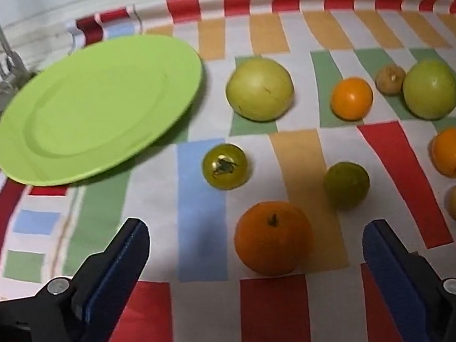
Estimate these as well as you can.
What's the minimum gripper opening that fits around the orange?
1. 2.0 cm
2. 4.1 cm
-> 2
I'd like the distance from the camera to the orange.
1. 14.4 cm
2. 7.7 cm
-> 1
Please give distance of the orange seen at (273, 237) from the lime green plate seen at (96, 108).
1. 21.5 cm
2. 9.9 cm
3. 46.6 cm
-> 1
please estimate depth for the lime green plate
1. 55.1 cm
2. 113.3 cm
3. 26.8 cm
4. 233.1 cm
-> 3
